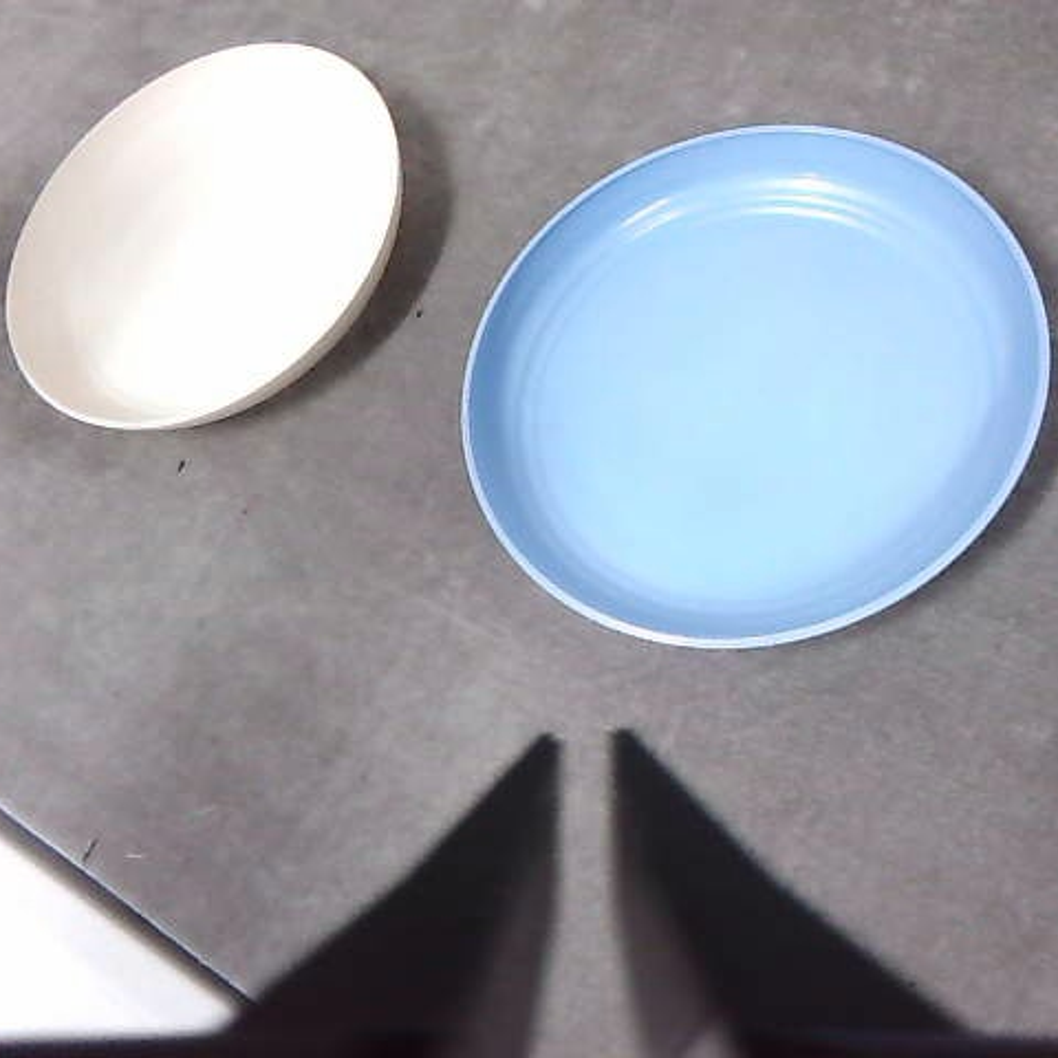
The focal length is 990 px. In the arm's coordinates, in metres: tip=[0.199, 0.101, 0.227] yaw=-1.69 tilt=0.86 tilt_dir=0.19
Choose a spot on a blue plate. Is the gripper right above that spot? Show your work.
Blue plate: pixel (761, 386)
Spot straight below the gripper: (805, 903)
Gap right in the image ~ 0.002 m
Gap up in the image ~ 0.172 m
Image right, in the arm's axes = (cos(yaw), sin(yaw)) = (cos(-1.69), sin(-1.69)) = (-0.119, -0.993)
Image up, in the arm's axes = (-sin(yaw), cos(yaw)) = (0.993, -0.119)
Move = gap right * image right + gap up * image up = 0.002 * (-0.119, -0.993) + 0.172 * (0.993, -0.119) = (0.171, -0.022) m
New position = tip + move = (0.199, 0.101) + (0.171, -0.022) = (0.370, 0.079) m
Distance to move = sqrt(0.171**2 + (-0.022)**2) = 0.172 m
Lined up (within 0.02 m)? 0.172 >= 0.02, so no
